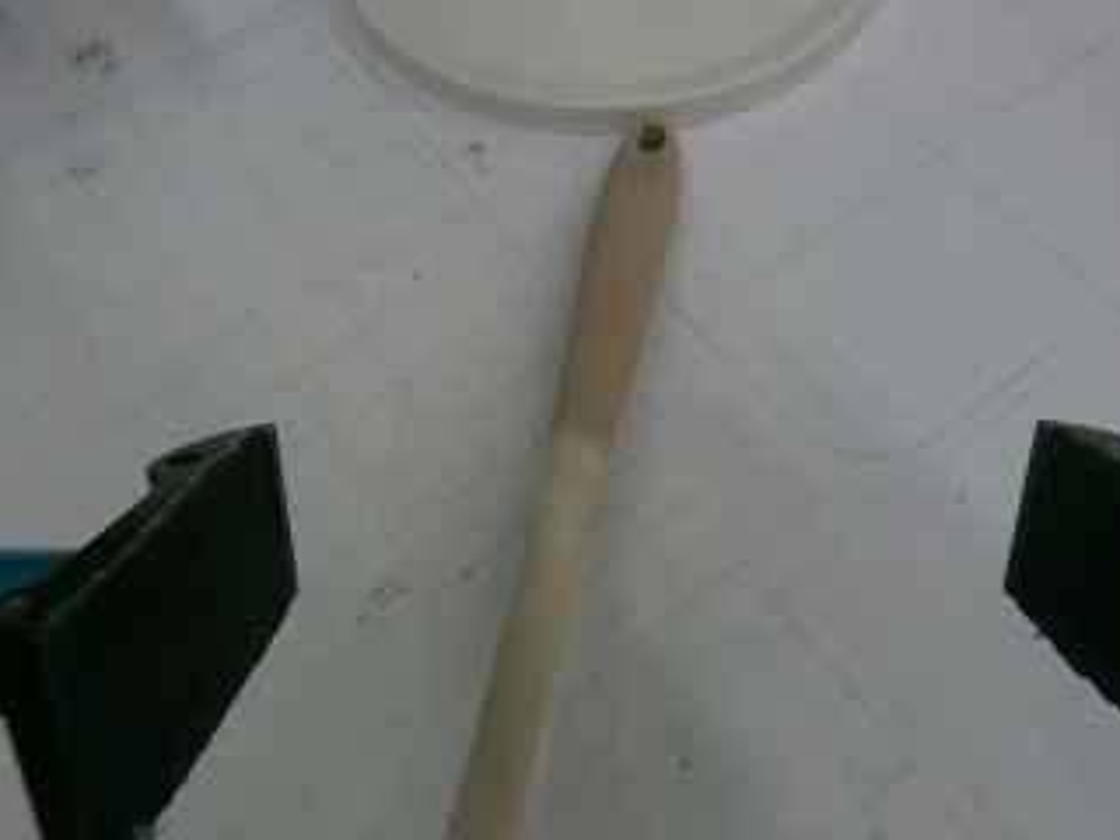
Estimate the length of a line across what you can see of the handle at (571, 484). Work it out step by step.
Physical span ~ 1.7 cm
Edges: (541, 478), (602, 492)
Apparent span = sqrt((602 - 541)**2 + (492 - 478)**2) = 63 px
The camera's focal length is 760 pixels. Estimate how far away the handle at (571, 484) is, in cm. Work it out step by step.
Depth = focal length * physical span / apparent span = 760 * 1.7 / 63 = 20.5 cm
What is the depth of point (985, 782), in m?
0.17
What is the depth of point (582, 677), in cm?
18.2
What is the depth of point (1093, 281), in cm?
21.5
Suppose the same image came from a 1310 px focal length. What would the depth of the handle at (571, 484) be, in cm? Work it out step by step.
Depth = focal length * physical span / apparent span = 1310 * 1.7 / 63 = 35.3 cm
